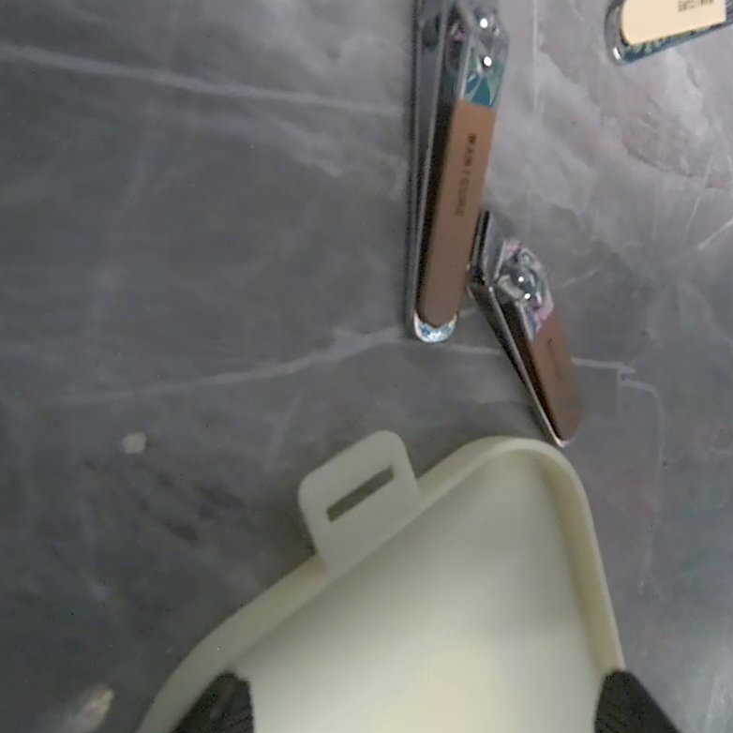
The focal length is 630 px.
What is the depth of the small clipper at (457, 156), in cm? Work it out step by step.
Physical size ≈ 1.3 cm
Edges: (412, 155), (488, 158)
Apparent size = √((488 - 412)² + (158 - 155)²) = 76 px
Depth = focal length × physical size / apparent size = 630 × 1.3 / 76 = 10.8 cm
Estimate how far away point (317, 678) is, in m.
0.111
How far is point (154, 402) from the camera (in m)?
0.087
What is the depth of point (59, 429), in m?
0.080
